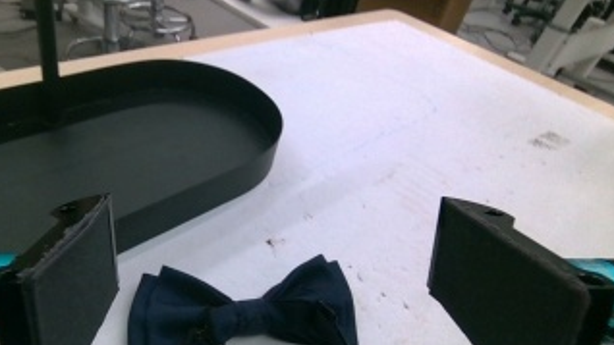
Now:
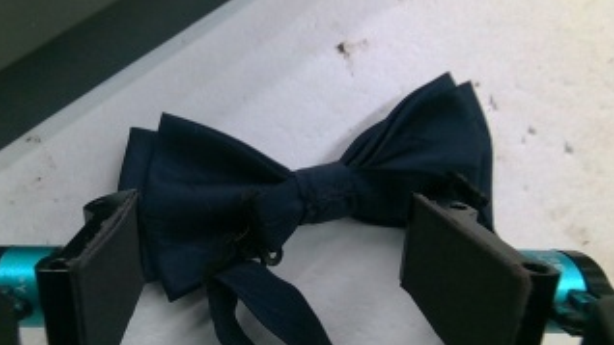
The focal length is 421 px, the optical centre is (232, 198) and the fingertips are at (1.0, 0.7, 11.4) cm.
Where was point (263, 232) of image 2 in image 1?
[214, 331]
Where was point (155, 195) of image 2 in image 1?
[152, 309]
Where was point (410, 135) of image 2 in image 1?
[301, 287]
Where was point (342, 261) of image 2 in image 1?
out of view
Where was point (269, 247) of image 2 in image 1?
[217, 341]
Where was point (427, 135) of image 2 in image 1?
[310, 287]
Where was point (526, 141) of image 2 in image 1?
[380, 300]
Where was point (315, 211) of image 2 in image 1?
[245, 322]
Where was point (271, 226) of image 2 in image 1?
[218, 328]
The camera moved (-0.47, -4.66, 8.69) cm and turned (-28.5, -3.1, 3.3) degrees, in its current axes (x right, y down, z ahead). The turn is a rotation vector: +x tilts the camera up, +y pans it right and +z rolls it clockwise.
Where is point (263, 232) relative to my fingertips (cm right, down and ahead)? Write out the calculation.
In image 1: (214, 331)
Lens distortion: small
With the camera's turn undone = (214, 331) rotated by (28.5, 3.1, -3.3) degrees = (239, 117)
Disparity in y = 117 - 232 = -115 px
Pixels from centre = 117 - 198 = -81 px
Depth = (focal length · move down - pixels from centre · move ahead) / disparity = (421 · (-4.66) - (-81) · 8.69) / (-115) = (-1961.86 - (-703.89)) / (-115) = -1257.97 / (-115) = 10.9 cm
Right of the camera = (x - centre x) · depth / focal length = (263 - 232) · 10.9 / 421 = 0.8 cm
Down from the camera = (y - centre y) · depth / focal length = (232 - 198) · 10.9 / 421 = 0.9 cm
From the fingertips = (right, down, depth) - fingertips = (0.8, 0.9, 10.9) - (1.0, 0.7, 11.4) = (-0.2, 0.2, -0.5) cm
Between the fingers? yes
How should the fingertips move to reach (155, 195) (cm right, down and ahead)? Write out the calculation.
In image 1: (152, 309)
Lens distortion: small
With the camera's turn undone = (152, 309) rotated by (28.5, 3.1, -3.3) degrees = (177, 99)
Disparity in y = 99 - 195 = -96 px
Pixels from centre = 99 - 198 = -99 px
Depth = (focal length · move down - pixels from centre · move ahead) / disparity = (421 · (-4.66) - (-99) · 8.69) / (-96) = (-1961.86 - (-860.31)) / (-96) = -1101.55 / (-96) = 11.5 cm
Right of the camera = (x - centre x) · depth / focal length = (155 - 232) · 11.5 / 421 = -2.1 cm
Down from the camera = (y - centre y) · depth / focal length = (195 - 198) · 11.5 / 421 = -0.1 cm
From the fingertips = (right, down, depth) - fingertips = (-2.1, -0.1, 11.5) - (1.0, 0.7, 11.4) = (-3.1, -0.8, 0.1) cm
Between the fingers? maybe
